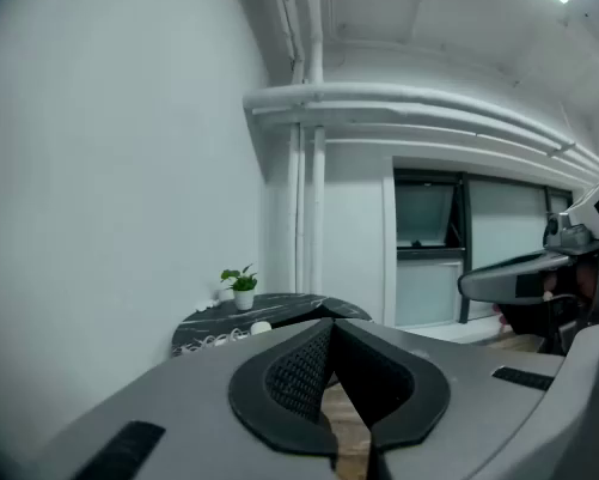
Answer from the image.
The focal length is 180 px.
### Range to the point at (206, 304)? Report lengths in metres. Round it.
approximately 0.9 meters

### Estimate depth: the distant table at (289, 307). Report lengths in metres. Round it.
approximately 0.9 meters

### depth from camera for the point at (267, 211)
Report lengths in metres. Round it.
approximately 1.5 meters

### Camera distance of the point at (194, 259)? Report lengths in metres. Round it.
approximately 0.8 meters

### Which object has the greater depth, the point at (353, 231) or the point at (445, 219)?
the point at (445, 219)

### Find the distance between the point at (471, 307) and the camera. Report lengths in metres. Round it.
approximately 1.3 meters

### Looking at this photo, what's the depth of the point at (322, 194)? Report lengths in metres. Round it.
approximately 1.3 meters

